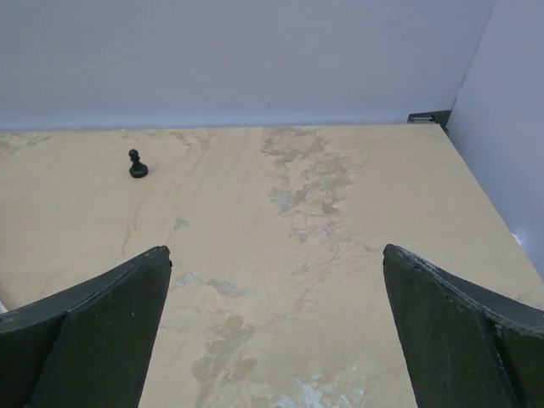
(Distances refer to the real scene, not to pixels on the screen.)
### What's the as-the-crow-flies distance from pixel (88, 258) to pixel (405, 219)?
31.4 cm

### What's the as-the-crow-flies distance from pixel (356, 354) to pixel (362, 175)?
22.0 cm

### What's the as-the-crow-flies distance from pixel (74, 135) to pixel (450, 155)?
49.2 cm

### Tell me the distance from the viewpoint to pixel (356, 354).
27.9 cm

